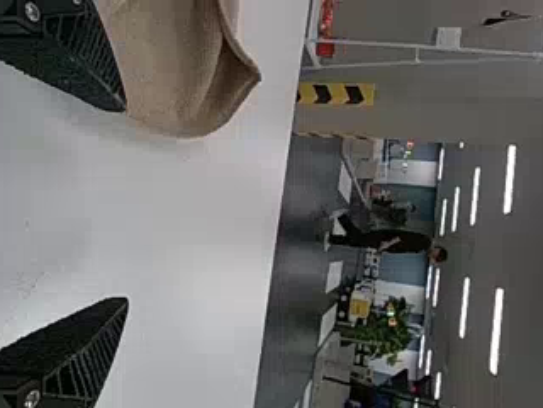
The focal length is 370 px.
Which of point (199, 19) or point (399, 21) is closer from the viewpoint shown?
point (199, 19)

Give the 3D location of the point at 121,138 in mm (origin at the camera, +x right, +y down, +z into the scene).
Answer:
(-96, -42, 235)

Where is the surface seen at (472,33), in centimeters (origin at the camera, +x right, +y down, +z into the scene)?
(109.3, -92.8, 197.6)

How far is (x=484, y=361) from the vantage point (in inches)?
243.62

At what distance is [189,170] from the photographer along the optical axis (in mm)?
316

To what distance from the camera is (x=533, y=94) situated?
1.855m

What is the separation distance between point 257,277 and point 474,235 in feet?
28.335

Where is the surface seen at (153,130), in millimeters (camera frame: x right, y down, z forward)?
(-81, -51, 253)

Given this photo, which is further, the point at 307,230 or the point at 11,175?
the point at 307,230

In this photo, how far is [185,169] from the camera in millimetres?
312

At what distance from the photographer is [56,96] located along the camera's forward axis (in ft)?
0.617

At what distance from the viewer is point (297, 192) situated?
4.017m

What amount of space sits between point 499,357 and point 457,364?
300.8 centimetres

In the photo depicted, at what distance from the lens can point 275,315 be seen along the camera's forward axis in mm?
3676

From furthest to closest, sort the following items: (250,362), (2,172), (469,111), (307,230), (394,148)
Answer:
(394,148) > (307,230) > (469,111) > (250,362) > (2,172)

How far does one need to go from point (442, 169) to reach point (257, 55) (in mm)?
13944

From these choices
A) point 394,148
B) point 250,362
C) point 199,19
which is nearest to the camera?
point 199,19

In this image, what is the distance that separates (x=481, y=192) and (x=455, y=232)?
2.647 m

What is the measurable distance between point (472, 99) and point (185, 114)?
208.7 cm

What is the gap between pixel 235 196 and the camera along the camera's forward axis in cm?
41.3

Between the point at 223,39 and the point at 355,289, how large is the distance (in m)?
9.340

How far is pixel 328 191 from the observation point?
5820 mm
